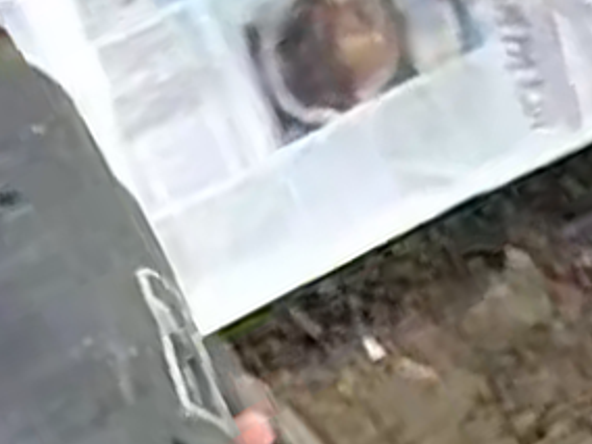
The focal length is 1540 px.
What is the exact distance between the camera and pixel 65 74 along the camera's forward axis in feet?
2.189

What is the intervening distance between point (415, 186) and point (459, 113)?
45mm

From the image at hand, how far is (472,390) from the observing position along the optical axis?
92.4cm

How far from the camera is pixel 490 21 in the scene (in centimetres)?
74.1

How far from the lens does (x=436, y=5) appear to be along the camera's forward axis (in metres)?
0.725

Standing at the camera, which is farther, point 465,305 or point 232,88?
point 465,305

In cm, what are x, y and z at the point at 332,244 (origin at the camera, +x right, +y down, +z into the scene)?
(1.9, 1.2, 77.5)

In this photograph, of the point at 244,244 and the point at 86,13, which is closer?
the point at 86,13

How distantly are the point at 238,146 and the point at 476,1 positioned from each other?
0.132 meters

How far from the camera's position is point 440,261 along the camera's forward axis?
0.968 metres

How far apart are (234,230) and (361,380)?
21.9 centimetres

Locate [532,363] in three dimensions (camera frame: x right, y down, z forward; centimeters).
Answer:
(14.4, 8.6, 93.0)

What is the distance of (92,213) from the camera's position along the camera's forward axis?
0.388 metres

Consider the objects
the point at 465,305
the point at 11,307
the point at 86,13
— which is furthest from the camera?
the point at 465,305

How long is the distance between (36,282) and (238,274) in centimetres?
39.8

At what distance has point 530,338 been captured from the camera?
93.8cm

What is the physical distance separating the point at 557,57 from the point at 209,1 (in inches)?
7.33

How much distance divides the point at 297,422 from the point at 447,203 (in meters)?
0.192

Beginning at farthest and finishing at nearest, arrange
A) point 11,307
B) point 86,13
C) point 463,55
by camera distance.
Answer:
point 463,55 → point 86,13 → point 11,307

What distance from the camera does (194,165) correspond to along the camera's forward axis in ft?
2.340

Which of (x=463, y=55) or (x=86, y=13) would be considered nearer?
(x=86, y=13)

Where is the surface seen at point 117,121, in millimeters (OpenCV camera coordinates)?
(-77, -43, 684)

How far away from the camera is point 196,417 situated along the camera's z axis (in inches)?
13.66
